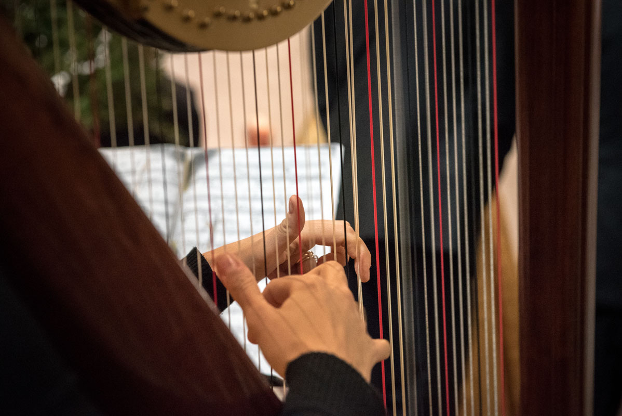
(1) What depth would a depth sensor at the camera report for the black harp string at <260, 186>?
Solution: 68.6 centimeters
